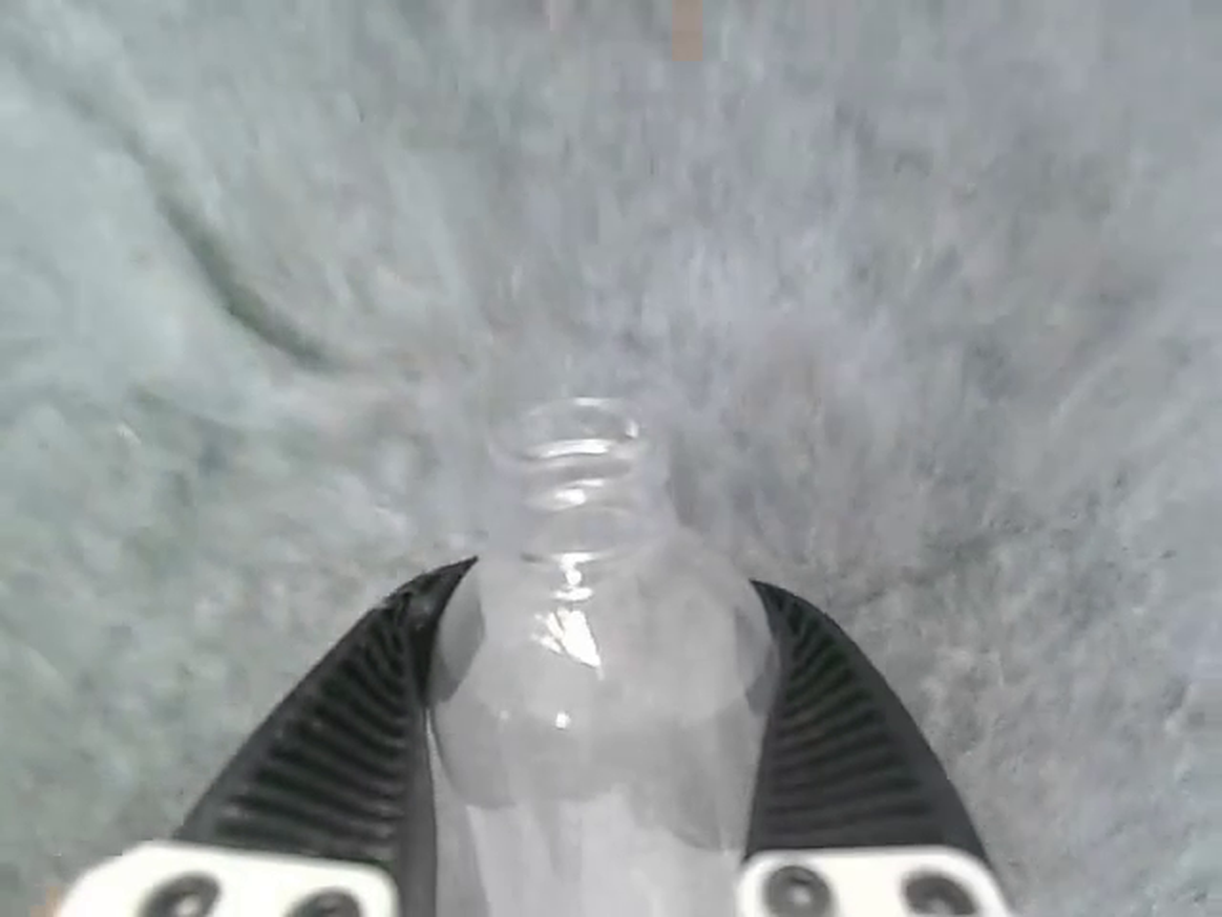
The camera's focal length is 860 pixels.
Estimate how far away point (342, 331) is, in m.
0.157
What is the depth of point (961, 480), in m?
0.181
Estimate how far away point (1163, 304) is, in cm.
18.2
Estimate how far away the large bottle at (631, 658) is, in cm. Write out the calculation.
Physical size: about 4.6 cm
Opposite edges: (434, 658), (774, 658)
Size in the image = 774 - 434 = 340 px
Distance from the camera = focal length * physical size / size in the image = 860 * 4.6 / 340 = 11.6 cm
